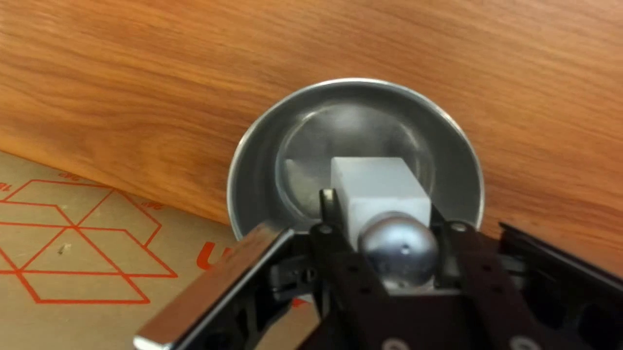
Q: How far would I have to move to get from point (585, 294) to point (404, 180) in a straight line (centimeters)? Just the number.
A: 7.2
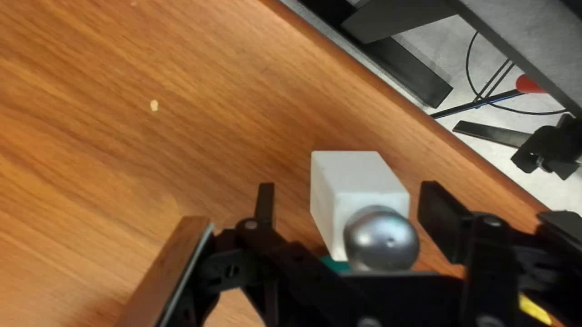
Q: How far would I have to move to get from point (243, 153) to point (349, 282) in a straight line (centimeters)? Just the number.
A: 11.0
